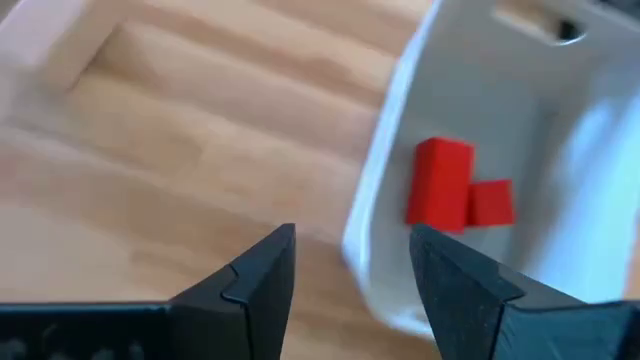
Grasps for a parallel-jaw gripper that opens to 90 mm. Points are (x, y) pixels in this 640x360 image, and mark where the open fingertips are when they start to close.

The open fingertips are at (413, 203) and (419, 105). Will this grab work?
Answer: No

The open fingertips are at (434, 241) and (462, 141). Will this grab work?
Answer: Yes

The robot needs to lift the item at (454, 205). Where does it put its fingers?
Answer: [[449, 132], [460, 240]]

